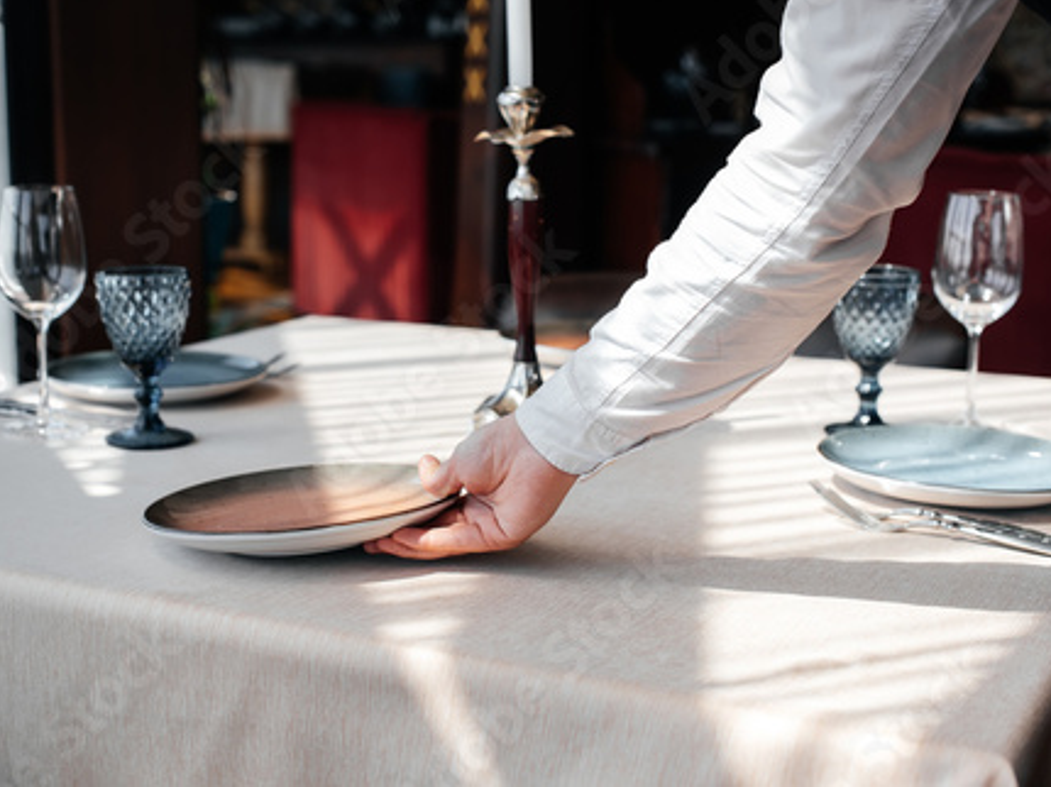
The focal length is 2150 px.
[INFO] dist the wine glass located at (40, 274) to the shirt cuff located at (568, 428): 0.6m.
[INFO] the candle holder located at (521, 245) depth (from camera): 2.0m.
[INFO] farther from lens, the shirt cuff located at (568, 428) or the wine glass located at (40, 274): The wine glass.
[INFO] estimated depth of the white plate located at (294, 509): 1.7m.
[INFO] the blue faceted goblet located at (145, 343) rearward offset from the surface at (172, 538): 0.3m.
